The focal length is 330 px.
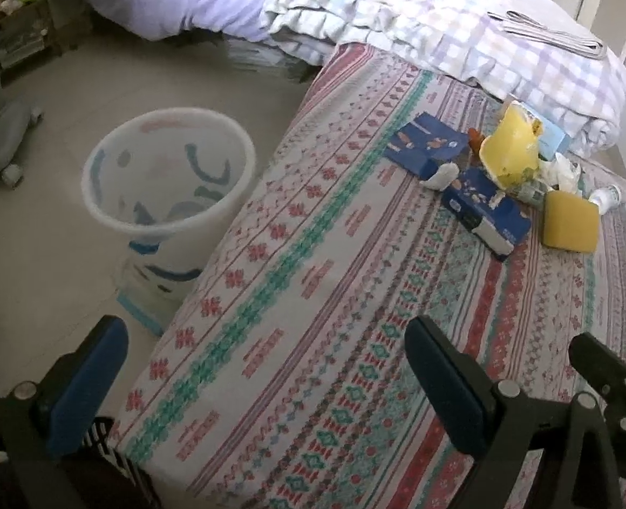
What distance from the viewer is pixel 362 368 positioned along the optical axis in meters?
0.218

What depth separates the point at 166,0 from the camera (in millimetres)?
694

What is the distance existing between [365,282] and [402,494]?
161 mm

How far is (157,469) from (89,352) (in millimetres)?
143

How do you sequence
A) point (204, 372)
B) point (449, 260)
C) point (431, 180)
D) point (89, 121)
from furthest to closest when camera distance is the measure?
1. point (89, 121)
2. point (431, 180)
3. point (449, 260)
4. point (204, 372)

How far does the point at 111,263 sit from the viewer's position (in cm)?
55.1

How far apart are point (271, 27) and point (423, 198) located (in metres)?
0.464

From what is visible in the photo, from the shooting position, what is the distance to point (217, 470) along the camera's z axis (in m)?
0.167

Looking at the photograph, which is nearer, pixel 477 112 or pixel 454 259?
pixel 454 259

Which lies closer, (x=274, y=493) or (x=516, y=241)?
(x=274, y=493)

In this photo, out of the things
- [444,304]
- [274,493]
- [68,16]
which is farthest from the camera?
[68,16]

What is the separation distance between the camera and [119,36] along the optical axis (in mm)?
1101

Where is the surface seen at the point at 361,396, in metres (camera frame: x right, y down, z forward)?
(0.034, 0.095, 0.207)

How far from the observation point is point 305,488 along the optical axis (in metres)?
0.169

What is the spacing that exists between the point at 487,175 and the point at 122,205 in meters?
0.430

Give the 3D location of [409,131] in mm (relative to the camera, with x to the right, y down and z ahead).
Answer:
(110, -131, 337)

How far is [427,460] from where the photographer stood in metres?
0.187

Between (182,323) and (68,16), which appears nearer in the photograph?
(182,323)

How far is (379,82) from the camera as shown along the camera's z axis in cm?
42.8

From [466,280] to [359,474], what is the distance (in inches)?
7.06

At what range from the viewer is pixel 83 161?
0.673 m

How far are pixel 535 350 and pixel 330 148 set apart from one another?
283 millimetres

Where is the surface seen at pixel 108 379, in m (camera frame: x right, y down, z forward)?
(-0.059, 0.039, 0.081)
